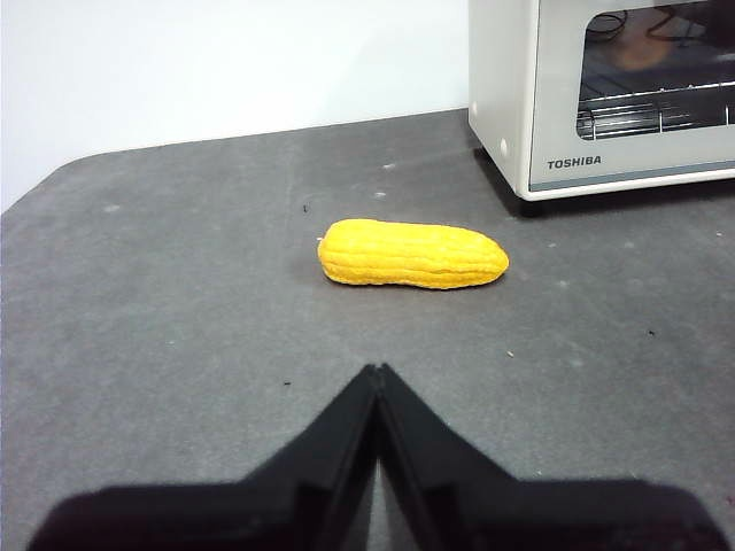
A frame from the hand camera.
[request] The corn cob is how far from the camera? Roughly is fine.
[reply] 36cm
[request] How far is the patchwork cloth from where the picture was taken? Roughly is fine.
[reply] no patchwork cloth in this image
